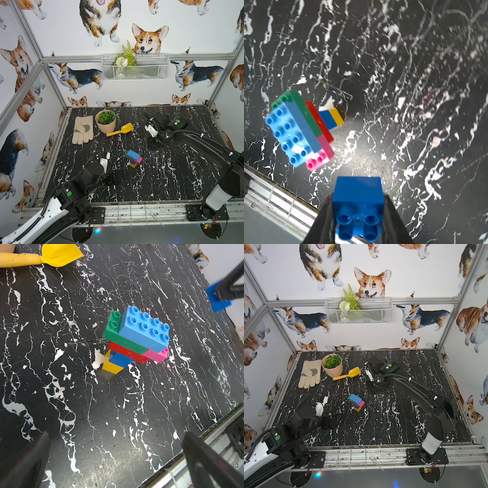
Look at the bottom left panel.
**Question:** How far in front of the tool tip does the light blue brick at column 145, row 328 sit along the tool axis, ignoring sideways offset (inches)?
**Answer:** Approx. 3.9 in.

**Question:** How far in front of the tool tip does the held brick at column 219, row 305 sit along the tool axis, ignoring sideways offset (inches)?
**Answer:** Approx. 4.7 in.

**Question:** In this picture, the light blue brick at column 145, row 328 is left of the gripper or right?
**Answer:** Right.

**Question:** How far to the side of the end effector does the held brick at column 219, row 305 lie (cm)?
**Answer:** Right: 12.7 cm.

